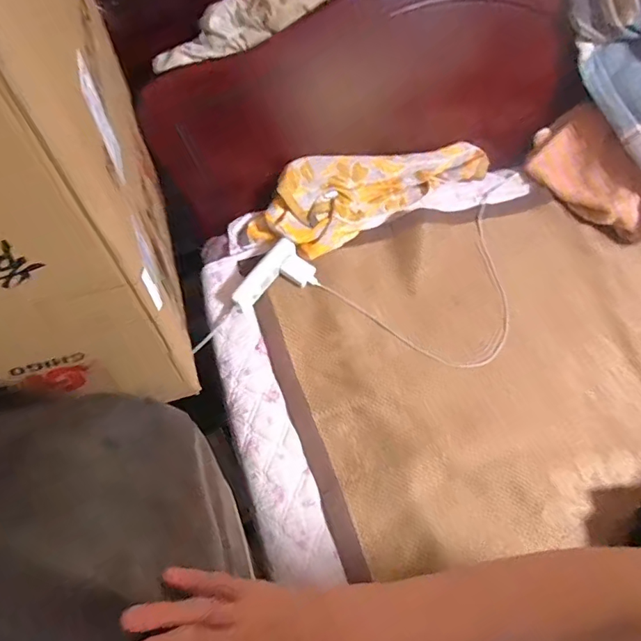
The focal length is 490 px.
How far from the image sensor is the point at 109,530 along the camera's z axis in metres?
0.377

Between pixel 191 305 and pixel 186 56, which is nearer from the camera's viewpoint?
pixel 186 56

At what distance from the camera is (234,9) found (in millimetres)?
863

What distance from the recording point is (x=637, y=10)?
3.015 feet

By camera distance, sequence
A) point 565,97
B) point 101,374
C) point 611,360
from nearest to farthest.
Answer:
point 101,374 < point 611,360 < point 565,97

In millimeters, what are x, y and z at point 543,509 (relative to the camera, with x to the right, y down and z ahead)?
(383, 324, 827)

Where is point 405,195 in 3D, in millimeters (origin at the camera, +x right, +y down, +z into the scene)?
(194, -283, 1129)

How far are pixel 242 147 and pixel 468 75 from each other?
1.674 ft

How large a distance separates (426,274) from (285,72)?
51.9cm

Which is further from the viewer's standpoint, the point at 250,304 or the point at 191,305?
the point at 191,305

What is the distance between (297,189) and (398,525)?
0.680 meters

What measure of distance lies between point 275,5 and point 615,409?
3.119 ft

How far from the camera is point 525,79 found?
106.1 cm

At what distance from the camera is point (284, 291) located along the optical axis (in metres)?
1.009

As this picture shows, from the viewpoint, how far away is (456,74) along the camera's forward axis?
1.059 meters

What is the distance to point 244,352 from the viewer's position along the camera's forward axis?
0.964m

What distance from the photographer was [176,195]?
43.30 inches

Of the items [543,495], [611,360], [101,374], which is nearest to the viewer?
[101,374]

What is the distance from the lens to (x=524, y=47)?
102.1 centimetres

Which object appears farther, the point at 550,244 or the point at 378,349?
the point at 550,244

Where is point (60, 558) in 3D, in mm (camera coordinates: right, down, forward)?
(-188, 173, 344)

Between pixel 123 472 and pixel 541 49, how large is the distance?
1.098 metres

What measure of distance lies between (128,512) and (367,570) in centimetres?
54.1
